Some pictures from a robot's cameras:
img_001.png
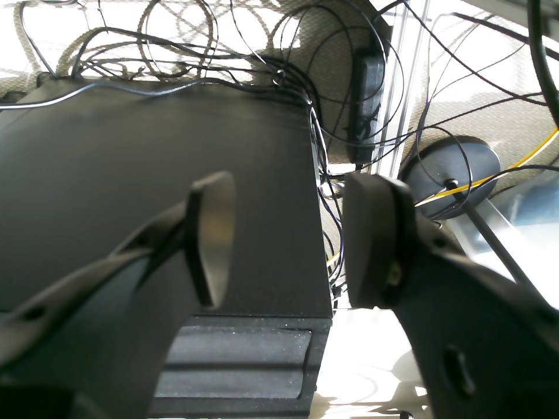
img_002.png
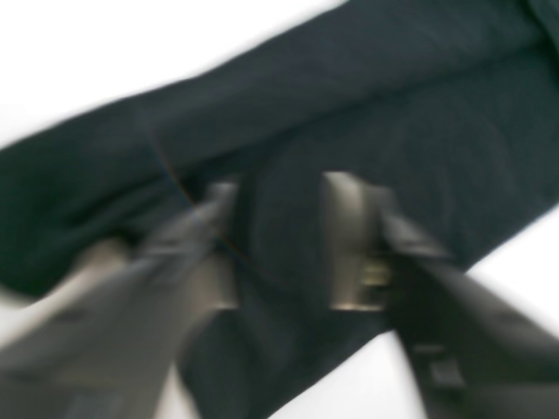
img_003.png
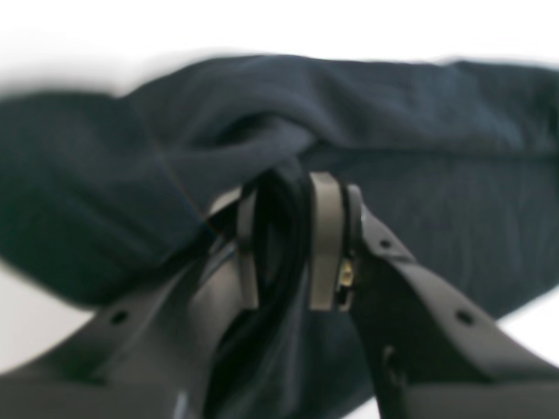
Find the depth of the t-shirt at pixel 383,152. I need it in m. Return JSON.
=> {"estimate_m": 0.184}
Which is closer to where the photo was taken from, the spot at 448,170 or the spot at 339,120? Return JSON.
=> {"estimate": "spot at 339,120"}
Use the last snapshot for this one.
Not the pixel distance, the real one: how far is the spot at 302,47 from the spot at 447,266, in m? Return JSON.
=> {"estimate_m": 0.159}
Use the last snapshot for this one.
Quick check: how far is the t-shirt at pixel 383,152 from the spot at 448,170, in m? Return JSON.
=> {"estimate_m": 0.050}
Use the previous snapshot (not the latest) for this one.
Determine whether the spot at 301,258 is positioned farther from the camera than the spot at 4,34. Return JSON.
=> {"estimate": false}
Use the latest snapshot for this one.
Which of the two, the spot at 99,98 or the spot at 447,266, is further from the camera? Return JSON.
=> {"estimate": "spot at 447,266"}
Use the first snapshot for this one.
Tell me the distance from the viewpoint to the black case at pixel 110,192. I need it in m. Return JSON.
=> {"estimate_m": 0.347}
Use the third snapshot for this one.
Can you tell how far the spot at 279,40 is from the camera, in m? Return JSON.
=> {"estimate_m": 0.182}
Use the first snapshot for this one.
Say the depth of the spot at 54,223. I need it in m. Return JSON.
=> {"estimate_m": 0.311}
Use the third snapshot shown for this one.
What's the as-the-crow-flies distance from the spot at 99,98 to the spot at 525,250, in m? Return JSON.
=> {"estimate_m": 0.267}
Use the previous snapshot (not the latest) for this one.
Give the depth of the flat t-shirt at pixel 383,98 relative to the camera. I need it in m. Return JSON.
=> {"estimate_m": 0.166}
